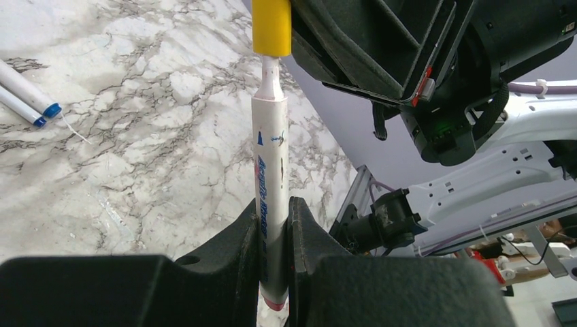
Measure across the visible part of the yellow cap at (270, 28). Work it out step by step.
Physical span ≈ 1.1 cm
Endpoints: (252, 28), (290, 28)
Apparent span = 290 − 252 = 38 px
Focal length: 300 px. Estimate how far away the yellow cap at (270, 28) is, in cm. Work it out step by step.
Distance from the camera = focal length × physical span ÷ apparent span = 300 × 1.1 ÷ 38 = 8.7 cm
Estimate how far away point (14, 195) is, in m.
0.22
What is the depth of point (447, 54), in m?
0.14
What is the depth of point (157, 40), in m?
0.43
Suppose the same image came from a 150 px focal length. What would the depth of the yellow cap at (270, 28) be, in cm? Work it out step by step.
Distance from the camera = focal length × physical span ÷ apparent span = 150 × 1.1 ÷ 38 = 4.3 cm
